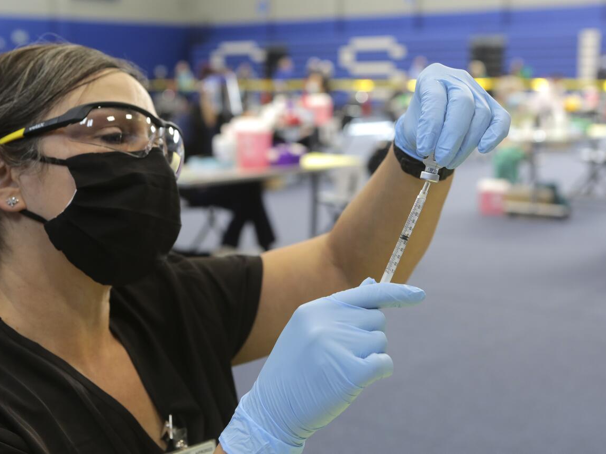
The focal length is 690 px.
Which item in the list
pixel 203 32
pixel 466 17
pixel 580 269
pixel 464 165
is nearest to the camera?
pixel 580 269

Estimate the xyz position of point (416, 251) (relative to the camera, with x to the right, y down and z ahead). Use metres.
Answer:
(0.22, 0.05, 1.32)

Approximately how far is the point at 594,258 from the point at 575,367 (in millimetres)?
2106

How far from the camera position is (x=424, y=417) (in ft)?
8.94

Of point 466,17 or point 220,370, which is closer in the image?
point 220,370

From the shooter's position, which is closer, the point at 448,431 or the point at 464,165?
the point at 448,431

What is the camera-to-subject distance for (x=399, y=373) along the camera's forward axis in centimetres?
316

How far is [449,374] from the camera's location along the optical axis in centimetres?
312

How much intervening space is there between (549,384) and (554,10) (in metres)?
14.7

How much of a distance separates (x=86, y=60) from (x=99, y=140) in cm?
14

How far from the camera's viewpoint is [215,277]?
4.60 ft

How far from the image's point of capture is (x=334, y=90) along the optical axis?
17.1 metres

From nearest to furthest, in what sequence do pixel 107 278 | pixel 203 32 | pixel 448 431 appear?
pixel 107 278 < pixel 448 431 < pixel 203 32

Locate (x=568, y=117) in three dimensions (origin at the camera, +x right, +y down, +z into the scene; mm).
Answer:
(3016, -1252, 7854)

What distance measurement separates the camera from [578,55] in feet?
49.5

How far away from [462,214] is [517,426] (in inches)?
171

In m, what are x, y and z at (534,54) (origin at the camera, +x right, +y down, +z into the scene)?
(5.22, -3.91, 15.59)

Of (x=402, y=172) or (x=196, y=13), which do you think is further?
(x=196, y=13)

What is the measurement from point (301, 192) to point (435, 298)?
4252 millimetres

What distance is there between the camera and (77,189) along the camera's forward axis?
3.96 feet

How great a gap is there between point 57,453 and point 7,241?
1.31 feet

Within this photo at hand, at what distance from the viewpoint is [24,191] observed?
46.9 inches

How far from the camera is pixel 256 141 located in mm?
4352
